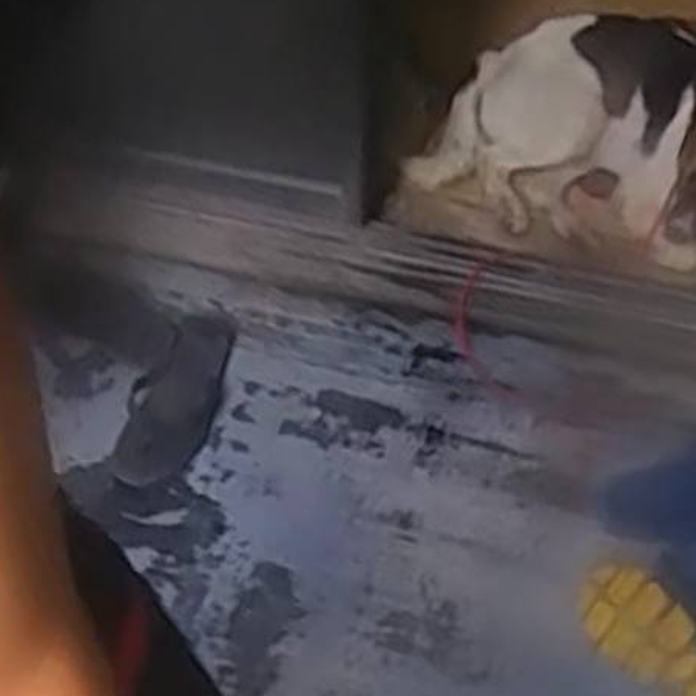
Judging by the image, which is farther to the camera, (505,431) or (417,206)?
(417,206)

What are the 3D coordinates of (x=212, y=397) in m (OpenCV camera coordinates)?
(-0.198, 0.073, 1.802)

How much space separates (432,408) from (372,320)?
0.548ft

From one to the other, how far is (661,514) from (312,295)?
60.2 cm

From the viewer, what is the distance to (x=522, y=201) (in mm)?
1868

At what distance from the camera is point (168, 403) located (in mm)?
1791

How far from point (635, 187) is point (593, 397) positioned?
325 mm

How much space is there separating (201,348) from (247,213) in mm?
215

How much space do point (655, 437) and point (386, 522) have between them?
42.1 cm

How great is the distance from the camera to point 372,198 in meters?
1.919

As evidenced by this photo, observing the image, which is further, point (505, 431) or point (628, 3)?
point (628, 3)

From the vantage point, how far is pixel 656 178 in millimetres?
1827

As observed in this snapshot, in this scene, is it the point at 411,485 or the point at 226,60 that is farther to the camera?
the point at 226,60

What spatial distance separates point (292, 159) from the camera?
1896 mm

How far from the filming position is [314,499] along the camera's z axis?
1.680m

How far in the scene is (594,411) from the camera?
5.793 ft

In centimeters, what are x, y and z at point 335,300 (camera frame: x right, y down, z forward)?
(-1.8, -6.9, 184.1)

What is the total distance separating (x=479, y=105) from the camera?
1.915 m

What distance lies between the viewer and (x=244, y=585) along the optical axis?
161.3 centimetres

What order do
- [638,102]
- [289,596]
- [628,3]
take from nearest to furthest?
[289,596] < [638,102] < [628,3]

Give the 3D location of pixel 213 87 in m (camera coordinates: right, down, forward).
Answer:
(-0.197, -0.383, 1.889)

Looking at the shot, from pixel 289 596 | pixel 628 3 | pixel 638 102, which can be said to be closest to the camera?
pixel 289 596

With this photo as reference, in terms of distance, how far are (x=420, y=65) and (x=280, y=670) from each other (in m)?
0.965
